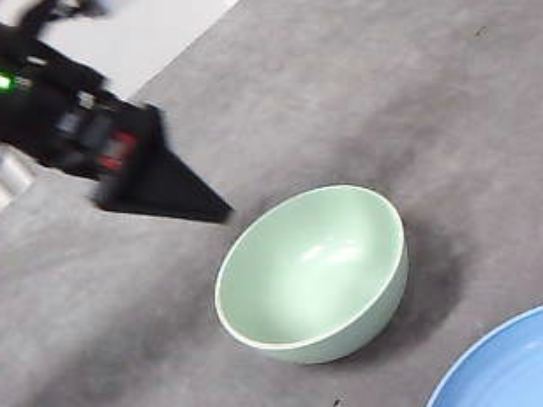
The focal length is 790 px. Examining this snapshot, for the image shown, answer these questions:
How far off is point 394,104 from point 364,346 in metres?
0.247

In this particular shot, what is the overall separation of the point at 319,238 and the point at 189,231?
5.37 inches

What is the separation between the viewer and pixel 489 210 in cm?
54.8

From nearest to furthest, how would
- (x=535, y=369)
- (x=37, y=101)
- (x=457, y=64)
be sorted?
(x=535, y=369) < (x=37, y=101) < (x=457, y=64)

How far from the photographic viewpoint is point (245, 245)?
1.939 ft

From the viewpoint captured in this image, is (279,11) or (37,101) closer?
(37,101)

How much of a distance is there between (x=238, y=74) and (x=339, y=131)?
0.174m

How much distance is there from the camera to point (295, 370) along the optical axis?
529 mm

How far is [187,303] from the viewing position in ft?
2.054

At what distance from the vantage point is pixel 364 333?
0.482 meters

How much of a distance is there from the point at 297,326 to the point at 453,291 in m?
0.115

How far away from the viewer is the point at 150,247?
0.695 m

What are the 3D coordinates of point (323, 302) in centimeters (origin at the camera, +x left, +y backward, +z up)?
(-3.6, -56.2, -7.0)

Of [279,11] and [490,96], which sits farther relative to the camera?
[279,11]

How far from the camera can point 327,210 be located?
1.951 ft

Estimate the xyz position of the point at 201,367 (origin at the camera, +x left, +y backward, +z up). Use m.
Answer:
(0.049, -0.572, -0.117)

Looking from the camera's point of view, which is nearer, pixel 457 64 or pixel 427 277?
pixel 427 277

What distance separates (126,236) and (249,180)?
0.393 ft

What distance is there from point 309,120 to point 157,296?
0.207 meters

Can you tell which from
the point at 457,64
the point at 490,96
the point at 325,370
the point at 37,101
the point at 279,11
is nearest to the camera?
the point at 37,101

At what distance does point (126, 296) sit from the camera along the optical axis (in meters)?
0.663

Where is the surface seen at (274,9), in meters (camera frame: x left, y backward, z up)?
(-0.005, -0.885, 0.208)

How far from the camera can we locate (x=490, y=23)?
2.288ft
